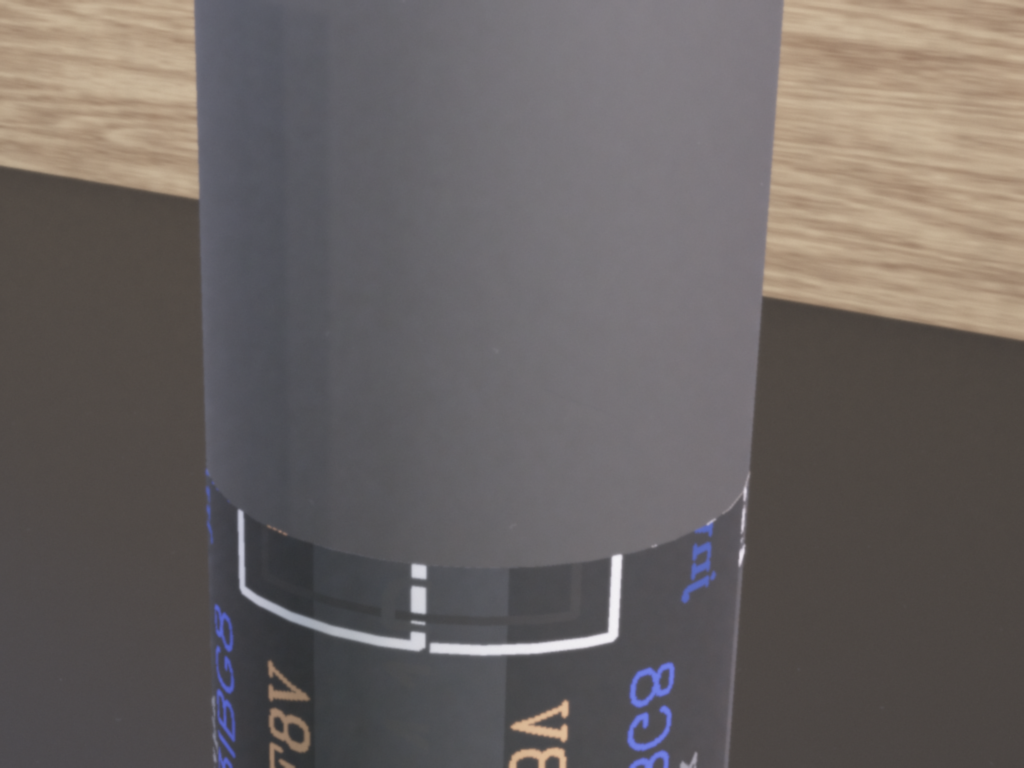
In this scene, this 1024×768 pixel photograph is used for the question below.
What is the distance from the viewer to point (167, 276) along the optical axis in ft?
10.51

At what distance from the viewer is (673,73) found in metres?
0.26

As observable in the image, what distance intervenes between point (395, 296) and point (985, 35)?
9.116 feet

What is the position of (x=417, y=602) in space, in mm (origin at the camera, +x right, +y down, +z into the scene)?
(-14, 31, 283)

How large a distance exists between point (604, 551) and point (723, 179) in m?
0.06

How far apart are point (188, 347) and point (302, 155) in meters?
2.64

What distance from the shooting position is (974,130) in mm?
2955

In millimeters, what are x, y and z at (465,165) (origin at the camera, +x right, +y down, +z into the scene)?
(-6, -29, 261)

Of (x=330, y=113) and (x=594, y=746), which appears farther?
(x=594, y=746)

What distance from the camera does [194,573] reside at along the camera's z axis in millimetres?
2163

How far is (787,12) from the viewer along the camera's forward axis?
3036 mm

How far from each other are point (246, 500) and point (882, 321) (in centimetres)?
285.9

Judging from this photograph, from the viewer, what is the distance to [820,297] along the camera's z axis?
3.15 metres

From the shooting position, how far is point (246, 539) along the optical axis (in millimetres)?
297

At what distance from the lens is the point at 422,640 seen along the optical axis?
11.21 inches

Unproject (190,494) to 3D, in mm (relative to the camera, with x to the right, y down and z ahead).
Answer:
(-386, 133, 2368)

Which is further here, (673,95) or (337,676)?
(337,676)

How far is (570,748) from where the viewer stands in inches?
11.55

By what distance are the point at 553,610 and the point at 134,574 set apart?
6.320ft

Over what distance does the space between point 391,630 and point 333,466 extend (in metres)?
0.03

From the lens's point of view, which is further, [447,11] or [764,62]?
[764,62]
